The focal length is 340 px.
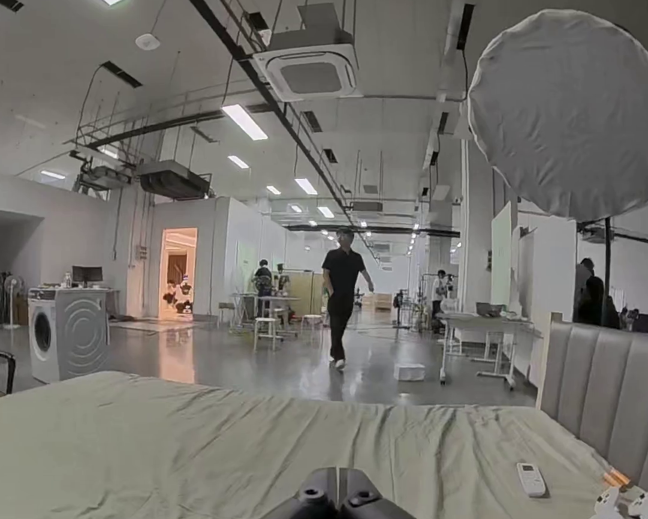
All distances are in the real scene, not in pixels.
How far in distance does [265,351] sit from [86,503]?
4.414 meters

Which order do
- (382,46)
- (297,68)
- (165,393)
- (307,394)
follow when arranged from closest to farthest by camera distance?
1. (165,393)
2. (307,394)
3. (297,68)
4. (382,46)

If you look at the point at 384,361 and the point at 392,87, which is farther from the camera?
the point at 392,87

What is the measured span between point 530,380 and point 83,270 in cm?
843.4

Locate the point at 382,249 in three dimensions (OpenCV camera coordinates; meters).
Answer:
(1.363, -0.259, 7.978)

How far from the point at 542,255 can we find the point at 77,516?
394.2 cm

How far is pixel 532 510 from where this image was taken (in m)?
0.449

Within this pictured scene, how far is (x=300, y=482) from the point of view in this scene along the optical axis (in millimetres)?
603

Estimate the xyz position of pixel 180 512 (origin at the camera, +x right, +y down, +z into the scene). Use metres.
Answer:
(-0.267, 0.433, 0.454)

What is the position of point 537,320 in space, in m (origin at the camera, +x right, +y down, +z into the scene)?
(2.241, 0.557, 3.072)

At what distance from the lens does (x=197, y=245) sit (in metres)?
7.669

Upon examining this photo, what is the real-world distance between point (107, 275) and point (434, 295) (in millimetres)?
7674

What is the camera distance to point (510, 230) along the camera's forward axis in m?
3.865

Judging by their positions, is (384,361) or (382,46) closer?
(384,361)

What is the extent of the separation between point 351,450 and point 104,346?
283.4cm

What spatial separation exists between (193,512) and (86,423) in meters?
0.568

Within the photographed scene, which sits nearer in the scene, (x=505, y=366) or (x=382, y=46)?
(x=505, y=366)

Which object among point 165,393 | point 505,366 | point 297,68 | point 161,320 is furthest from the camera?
point 161,320

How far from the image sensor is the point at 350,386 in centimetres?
313.9

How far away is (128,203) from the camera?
742.6 centimetres

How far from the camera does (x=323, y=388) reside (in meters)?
3.025

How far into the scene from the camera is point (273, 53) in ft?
10.322

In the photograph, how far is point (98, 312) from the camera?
2611 millimetres
